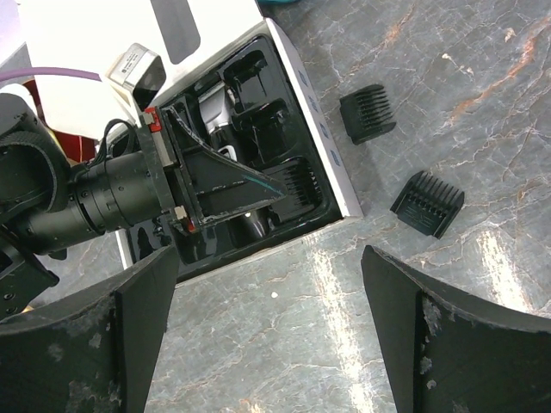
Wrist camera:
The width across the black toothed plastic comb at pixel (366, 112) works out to 1.8 inches.
